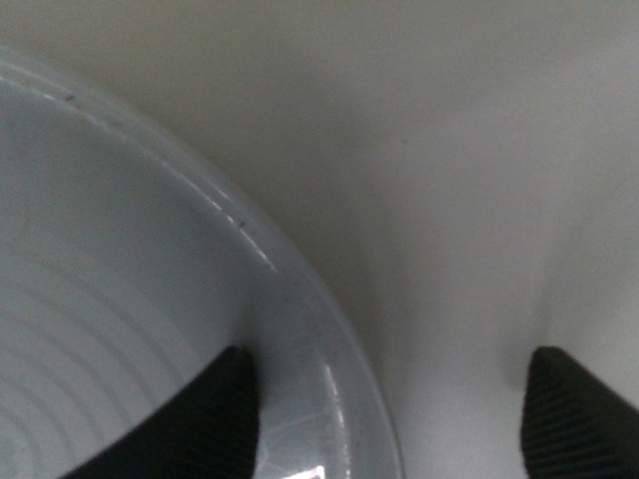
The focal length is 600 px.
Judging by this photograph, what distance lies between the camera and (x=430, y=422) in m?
0.133

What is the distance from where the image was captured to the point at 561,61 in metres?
0.106

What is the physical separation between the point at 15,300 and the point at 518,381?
0.334 ft

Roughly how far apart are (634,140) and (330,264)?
0.062 metres

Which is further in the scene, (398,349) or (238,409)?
(398,349)

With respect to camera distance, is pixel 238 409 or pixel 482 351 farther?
pixel 482 351

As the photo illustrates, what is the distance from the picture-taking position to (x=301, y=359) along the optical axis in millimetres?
125

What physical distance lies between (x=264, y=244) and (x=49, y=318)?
0.043 meters

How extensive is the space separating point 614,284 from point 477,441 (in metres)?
0.046

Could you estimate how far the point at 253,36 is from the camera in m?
0.107

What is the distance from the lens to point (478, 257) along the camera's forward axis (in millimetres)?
118

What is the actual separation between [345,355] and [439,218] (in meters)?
0.035

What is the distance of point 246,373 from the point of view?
0.363 ft

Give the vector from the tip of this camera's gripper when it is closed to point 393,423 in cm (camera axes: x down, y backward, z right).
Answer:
(1.0, -1.5, 0.2)

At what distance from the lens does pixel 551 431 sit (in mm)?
101

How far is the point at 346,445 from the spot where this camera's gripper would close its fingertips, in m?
0.021

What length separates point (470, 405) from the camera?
5.15 inches

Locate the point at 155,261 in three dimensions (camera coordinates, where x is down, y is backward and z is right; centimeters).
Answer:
(0.4, -11.5, -3.1)

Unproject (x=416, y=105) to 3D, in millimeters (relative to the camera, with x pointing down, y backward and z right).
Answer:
(-25, -110, 18)

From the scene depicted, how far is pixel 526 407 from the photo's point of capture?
0.374 feet

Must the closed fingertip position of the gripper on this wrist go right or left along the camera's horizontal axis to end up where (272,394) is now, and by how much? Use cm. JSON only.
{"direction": "left", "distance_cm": 2.4}

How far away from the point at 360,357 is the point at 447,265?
0.090ft

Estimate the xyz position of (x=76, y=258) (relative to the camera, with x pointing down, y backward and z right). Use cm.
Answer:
(0.4, -11.5, -4.5)
